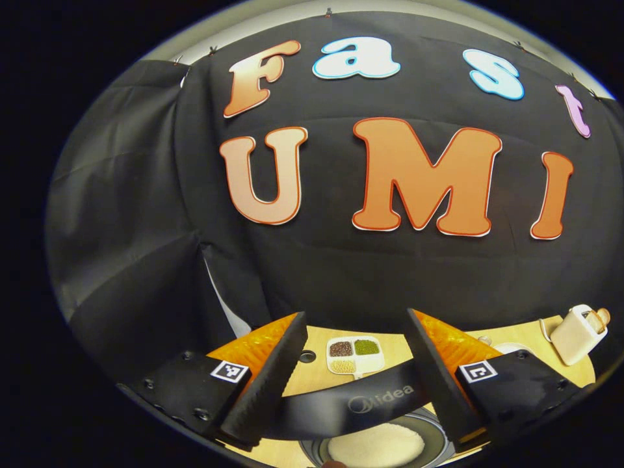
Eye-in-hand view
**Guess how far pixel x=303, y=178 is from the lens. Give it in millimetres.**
519mm

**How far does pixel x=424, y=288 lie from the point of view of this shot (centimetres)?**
49.6cm

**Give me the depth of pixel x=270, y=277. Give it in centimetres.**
72.3cm

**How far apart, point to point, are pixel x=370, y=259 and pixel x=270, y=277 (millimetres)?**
377mm

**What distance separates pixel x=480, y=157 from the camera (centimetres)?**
32.6cm

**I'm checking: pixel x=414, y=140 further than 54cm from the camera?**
No

